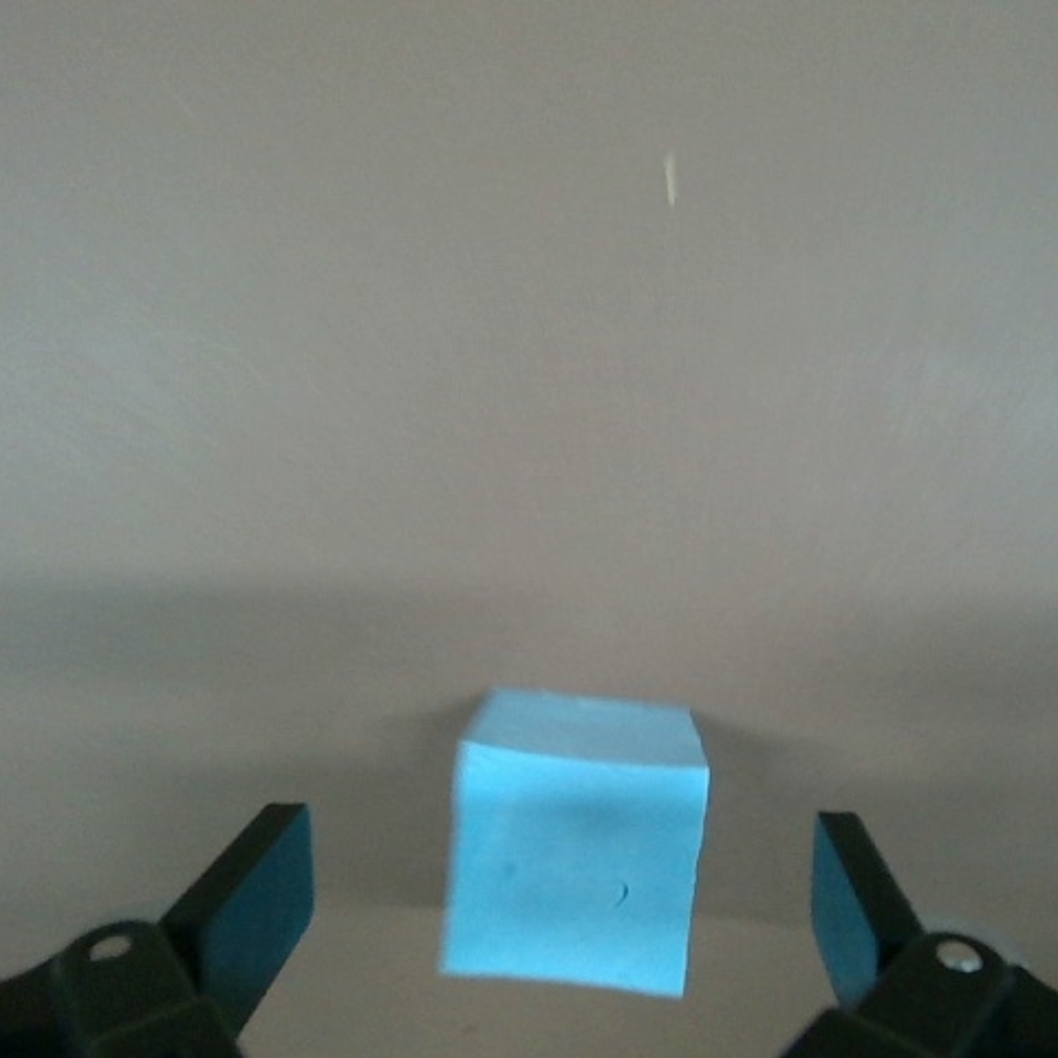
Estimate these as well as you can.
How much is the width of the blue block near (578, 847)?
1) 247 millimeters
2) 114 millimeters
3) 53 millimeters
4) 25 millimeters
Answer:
3
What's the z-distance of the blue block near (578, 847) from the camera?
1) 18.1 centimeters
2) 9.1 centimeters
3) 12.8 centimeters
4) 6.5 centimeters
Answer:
1
